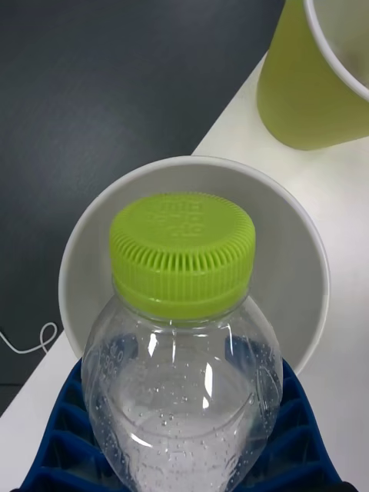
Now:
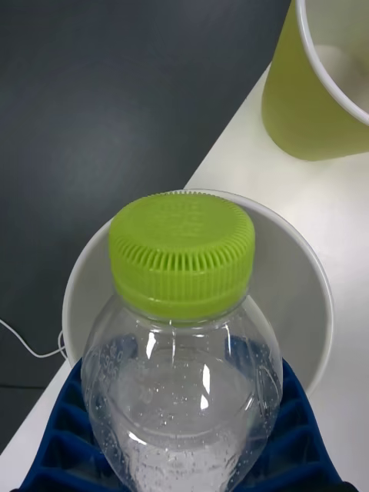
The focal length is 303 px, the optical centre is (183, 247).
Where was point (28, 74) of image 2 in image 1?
[16, 61]
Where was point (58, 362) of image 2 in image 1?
[39, 358]
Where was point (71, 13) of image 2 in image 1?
[62, 2]
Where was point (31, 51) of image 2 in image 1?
[19, 39]
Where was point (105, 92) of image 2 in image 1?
[95, 84]
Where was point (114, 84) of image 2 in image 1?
[105, 77]
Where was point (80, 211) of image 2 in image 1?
[66, 203]
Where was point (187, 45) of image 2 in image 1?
[179, 41]
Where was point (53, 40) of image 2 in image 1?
[42, 28]
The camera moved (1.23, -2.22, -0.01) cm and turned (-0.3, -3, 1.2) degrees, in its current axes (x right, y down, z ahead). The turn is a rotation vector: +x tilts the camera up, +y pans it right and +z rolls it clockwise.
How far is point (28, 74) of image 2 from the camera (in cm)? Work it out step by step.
In image 1: (16, 61)
Lens distortion: small
With the camera's turn undone = (16, 61) rotated by (0.3, 3, -1.2) degrees = (32, 67)
Shift in y = 67 - 74 = -7 px, too small to triangulate
Depth by eye: about 115.7 cm
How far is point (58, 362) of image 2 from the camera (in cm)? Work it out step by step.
In image 1: (39, 358)
Lens distortion: small
With the camera's turn undone = (39, 358) rotated by (0.3, 3, -1.2) degrees = (60, 356)
Shift in y = 356 - 362 = -6 px, too small to triangulate
Depth by eye: about 127.2 cm
